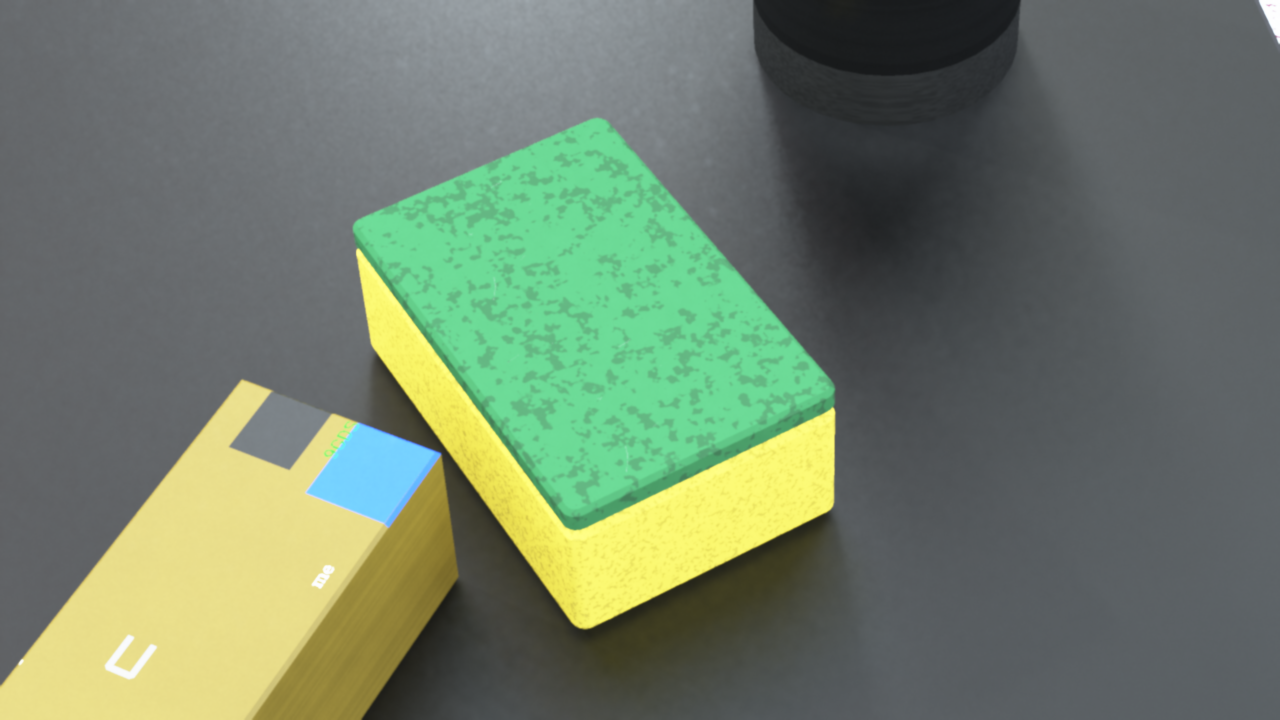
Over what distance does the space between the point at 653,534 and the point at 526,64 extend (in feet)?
0.520

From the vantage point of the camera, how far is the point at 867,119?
2.131ft

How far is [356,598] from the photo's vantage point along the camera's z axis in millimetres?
528

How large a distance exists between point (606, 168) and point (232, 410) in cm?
9.4

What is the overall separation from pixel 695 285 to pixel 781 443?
3.8 centimetres

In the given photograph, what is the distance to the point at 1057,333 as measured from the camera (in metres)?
0.607

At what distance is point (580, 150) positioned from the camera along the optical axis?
1.955 feet

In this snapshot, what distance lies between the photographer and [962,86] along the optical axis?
2.123 ft

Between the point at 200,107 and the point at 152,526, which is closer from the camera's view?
the point at 152,526

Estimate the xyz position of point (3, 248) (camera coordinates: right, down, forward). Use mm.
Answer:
(-138, -24, 636)

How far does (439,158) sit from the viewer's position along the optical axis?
64.9cm

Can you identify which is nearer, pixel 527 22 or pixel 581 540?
pixel 581 540

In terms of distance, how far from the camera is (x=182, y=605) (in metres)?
0.520

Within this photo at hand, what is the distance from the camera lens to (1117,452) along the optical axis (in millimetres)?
585

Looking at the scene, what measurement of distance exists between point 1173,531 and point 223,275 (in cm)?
20.8

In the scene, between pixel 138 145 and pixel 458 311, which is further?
pixel 138 145

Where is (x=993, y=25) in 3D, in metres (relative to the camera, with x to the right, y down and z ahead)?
(0.077, -0.073, 0.641)
